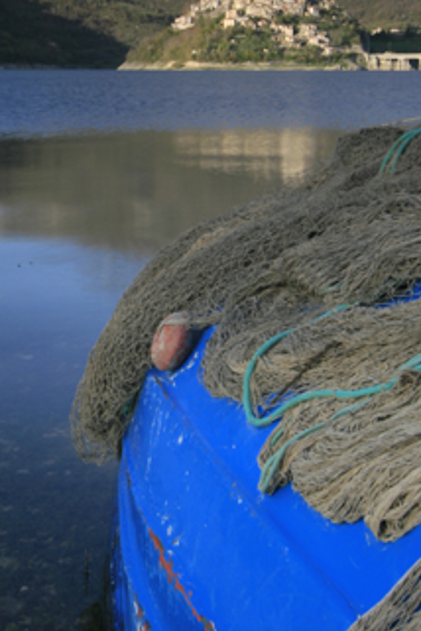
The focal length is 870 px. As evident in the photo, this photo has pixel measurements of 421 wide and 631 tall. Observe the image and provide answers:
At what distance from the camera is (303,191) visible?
462cm

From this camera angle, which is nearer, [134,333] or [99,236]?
[134,333]

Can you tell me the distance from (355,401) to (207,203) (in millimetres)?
9836

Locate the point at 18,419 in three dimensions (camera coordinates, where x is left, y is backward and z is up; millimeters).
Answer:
(1191, -5449, -642)

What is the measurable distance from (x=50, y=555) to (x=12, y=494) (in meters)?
0.54

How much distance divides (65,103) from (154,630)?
44.0 meters

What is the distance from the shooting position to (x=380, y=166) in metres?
4.18

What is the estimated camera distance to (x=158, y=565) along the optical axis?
9.33 ft

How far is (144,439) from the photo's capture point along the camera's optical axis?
3260 mm

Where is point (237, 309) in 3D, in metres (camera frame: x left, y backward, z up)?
(-0.09, -3.03, 0.02)

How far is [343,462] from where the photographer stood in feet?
6.75

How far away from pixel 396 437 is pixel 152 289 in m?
1.71

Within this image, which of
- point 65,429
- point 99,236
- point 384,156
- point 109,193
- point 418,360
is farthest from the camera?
point 109,193

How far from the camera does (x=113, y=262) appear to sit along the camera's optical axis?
8792 mm

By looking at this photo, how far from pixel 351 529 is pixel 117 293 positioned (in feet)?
19.2

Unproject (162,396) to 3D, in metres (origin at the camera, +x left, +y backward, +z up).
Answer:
(0.17, -3.15, -0.28)

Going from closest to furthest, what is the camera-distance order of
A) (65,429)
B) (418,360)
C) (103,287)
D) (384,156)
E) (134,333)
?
(418,360) → (134,333) → (384,156) → (65,429) → (103,287)

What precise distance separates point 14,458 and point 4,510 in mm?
502

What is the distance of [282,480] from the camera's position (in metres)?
2.27

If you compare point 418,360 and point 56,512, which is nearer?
point 418,360

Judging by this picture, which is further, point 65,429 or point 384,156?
point 65,429

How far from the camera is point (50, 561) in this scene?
166 inches

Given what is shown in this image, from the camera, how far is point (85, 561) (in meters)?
4.24
